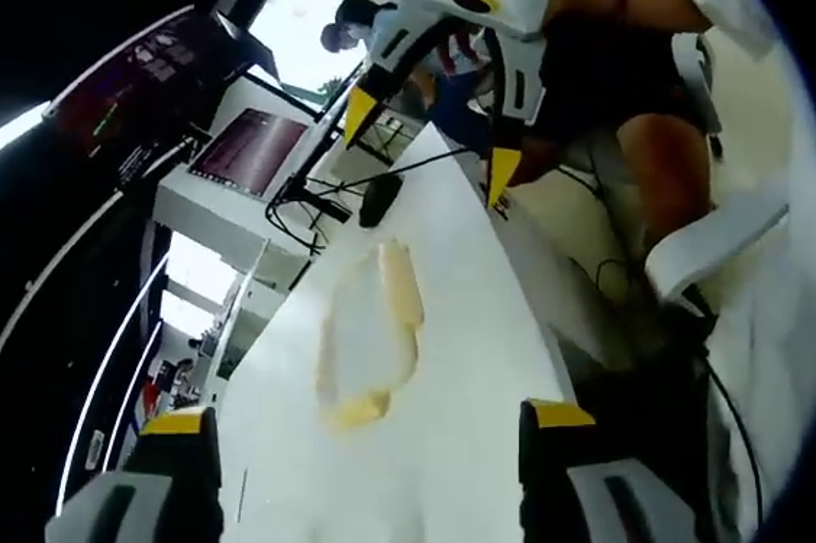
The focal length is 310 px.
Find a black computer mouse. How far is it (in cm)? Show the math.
Position in the image: (383, 188)
Endpoints: (364, 226), (389, 175)
Apparent size = √((389 − 364)² + (226 − 175)²) = 57 px
True size ≈ 8.6 cm
Distance from the camera = focal length × true size / apparent size = 310 × 8.6 / 57 = 46.8 cm
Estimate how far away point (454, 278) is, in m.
0.239
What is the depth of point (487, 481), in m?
0.124
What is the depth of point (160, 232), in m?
4.601
